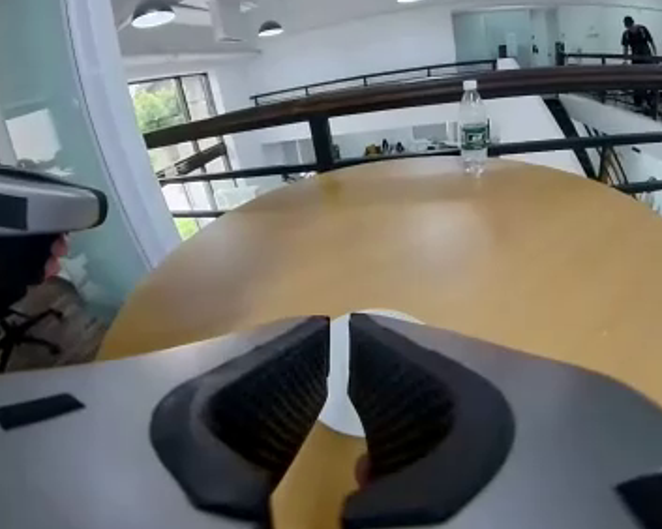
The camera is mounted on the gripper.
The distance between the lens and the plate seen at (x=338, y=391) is 30 cm.
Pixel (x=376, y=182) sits 71 cm from the camera.
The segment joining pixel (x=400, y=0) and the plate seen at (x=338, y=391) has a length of 556 cm.
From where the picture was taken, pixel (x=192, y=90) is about 468 cm away.
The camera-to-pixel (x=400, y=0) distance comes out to 332 cm.
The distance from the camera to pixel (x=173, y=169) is 444 cm.
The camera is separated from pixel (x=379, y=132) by 544 cm.
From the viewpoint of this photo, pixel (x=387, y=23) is 419 cm away.
